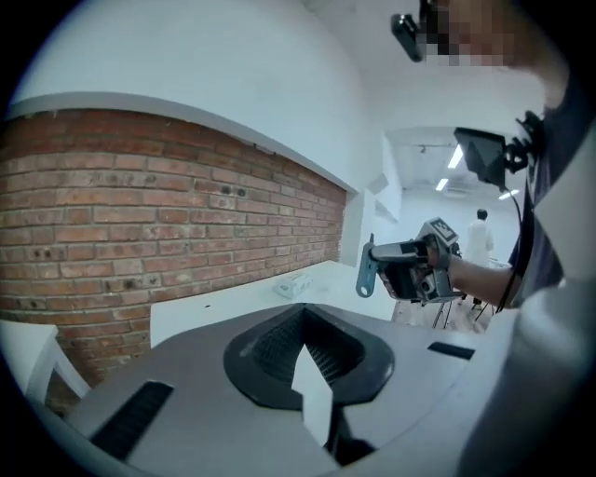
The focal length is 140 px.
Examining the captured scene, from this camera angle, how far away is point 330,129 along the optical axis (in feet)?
2.474

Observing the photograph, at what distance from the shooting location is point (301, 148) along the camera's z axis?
1.997 feet

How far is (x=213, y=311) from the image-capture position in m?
0.401

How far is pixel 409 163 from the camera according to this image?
3.092 m

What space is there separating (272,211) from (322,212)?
47.2cm

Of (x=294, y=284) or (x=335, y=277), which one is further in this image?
(x=335, y=277)

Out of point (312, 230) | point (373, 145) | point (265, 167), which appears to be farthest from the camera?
point (373, 145)

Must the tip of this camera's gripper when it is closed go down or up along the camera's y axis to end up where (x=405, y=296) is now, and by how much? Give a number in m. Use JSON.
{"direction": "down", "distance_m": 0.062}

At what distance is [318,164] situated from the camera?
0.723m

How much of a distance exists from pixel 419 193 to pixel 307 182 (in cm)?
536.8

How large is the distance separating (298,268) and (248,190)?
592 millimetres

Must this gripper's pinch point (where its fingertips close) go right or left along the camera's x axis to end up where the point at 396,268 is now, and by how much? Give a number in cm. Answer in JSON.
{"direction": "right", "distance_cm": 17.7}

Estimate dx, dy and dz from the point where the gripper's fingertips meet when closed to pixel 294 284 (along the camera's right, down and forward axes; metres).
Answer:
(-0.031, 0.146, 0.453)

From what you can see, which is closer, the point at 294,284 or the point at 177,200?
the point at 177,200

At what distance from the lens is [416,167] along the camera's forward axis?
313.8 cm

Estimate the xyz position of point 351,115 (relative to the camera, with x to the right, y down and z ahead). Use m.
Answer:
(0.439, -1.047, 0.945)

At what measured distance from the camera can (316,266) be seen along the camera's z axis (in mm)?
1002

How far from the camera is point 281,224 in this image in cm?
77.6

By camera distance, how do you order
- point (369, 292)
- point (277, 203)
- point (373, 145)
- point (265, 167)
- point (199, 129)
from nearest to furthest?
point (369, 292)
point (199, 129)
point (265, 167)
point (277, 203)
point (373, 145)

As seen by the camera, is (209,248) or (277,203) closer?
(209,248)

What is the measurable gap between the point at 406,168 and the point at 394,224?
2.001 m

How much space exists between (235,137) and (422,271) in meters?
0.754

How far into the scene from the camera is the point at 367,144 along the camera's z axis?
1.147m

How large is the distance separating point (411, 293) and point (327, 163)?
787 mm

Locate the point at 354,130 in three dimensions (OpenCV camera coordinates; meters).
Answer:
(0.465, -0.914, 1.003)

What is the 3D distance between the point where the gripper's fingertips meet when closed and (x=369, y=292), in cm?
13.9

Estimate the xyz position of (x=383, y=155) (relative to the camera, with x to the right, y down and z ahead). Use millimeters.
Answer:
(759, -749, 1076)
